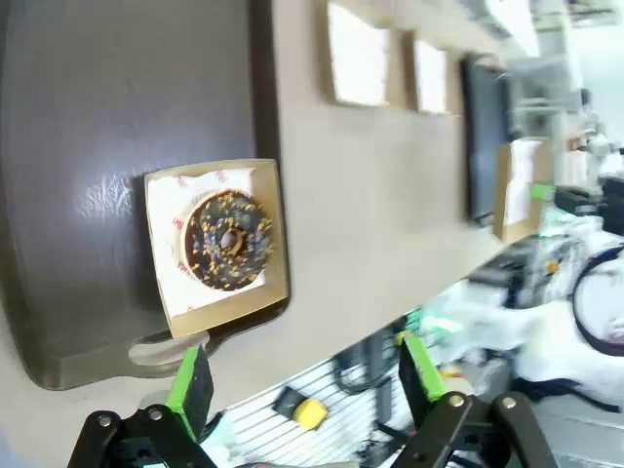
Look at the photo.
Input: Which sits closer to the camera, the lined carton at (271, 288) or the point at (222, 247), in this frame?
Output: The point at (222, 247).
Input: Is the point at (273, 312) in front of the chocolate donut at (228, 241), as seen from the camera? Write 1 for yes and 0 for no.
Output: 0
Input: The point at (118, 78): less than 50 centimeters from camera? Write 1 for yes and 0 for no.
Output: 1
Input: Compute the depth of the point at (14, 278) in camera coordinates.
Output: 21.6 centimeters.
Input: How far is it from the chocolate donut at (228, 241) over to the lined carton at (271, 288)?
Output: 7.8 centimeters.
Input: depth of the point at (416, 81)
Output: 52.8 centimeters.
